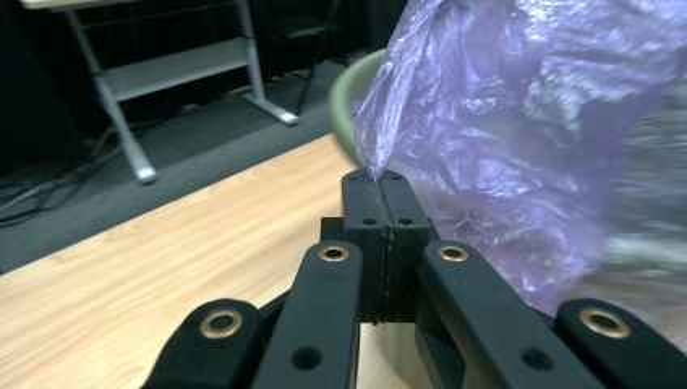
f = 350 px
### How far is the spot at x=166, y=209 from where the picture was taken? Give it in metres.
0.414

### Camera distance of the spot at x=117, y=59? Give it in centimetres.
168.4

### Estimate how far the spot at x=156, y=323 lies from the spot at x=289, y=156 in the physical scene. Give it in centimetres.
27.4

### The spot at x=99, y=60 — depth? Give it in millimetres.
1624

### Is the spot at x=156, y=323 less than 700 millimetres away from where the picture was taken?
Yes

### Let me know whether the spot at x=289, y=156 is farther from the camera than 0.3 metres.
Yes

